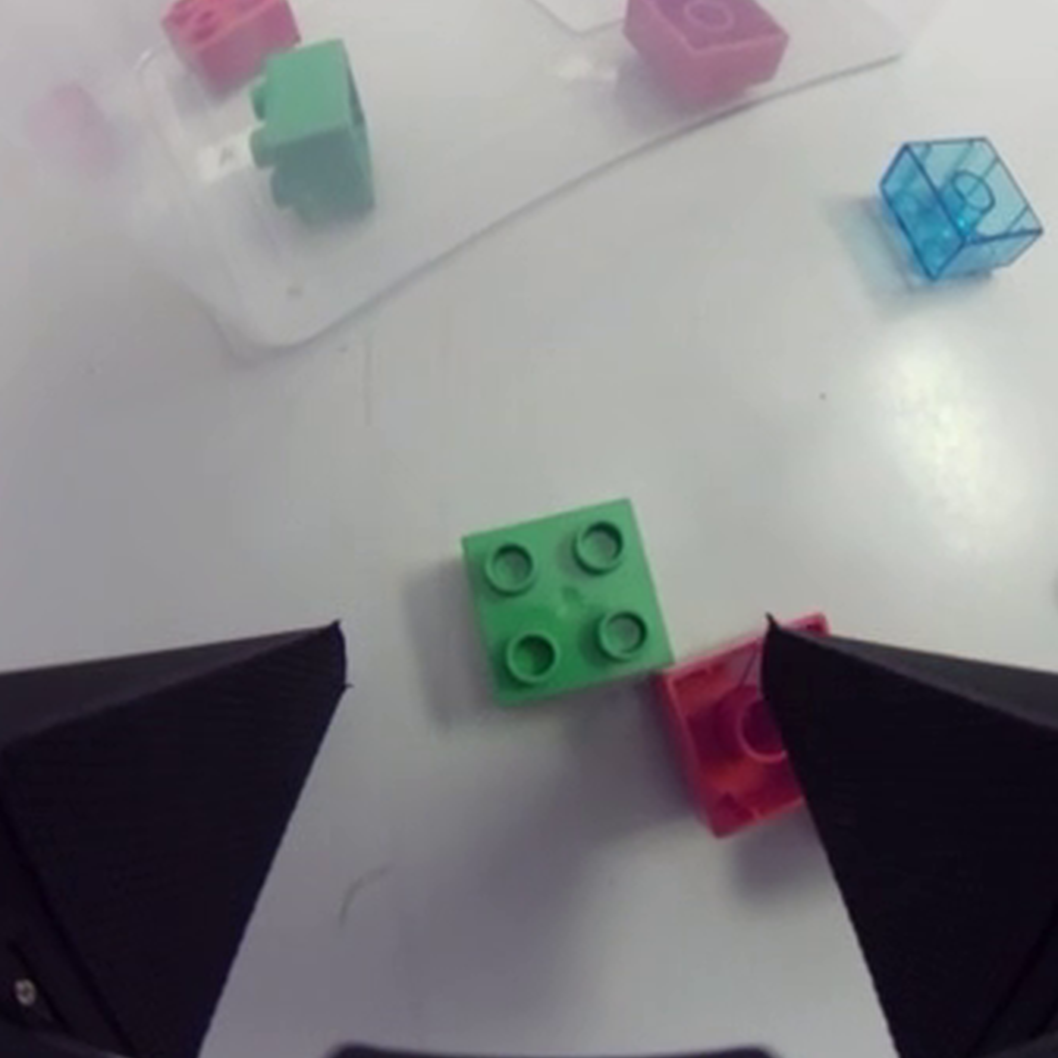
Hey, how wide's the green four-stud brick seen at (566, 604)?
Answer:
3.1 cm, roughly.
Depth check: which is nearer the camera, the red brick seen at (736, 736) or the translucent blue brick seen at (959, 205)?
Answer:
Pretty sure it's the red brick.
